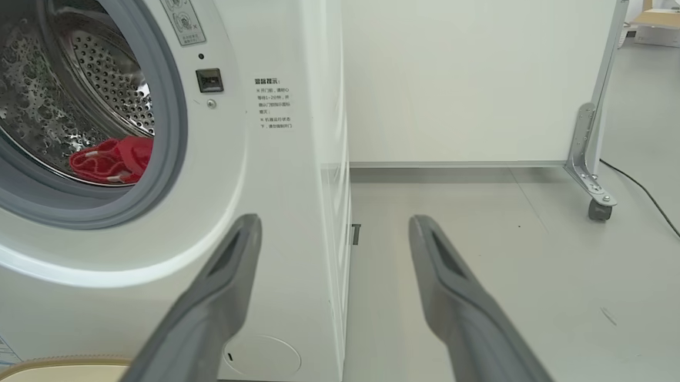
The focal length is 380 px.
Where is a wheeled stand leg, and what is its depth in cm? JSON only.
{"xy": [602, 200], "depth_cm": 82.6}
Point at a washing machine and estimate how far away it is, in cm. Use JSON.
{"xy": [85, 86], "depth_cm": 71.1}
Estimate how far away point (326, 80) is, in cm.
39.0
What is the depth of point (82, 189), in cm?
47.8
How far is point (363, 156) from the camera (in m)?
0.997
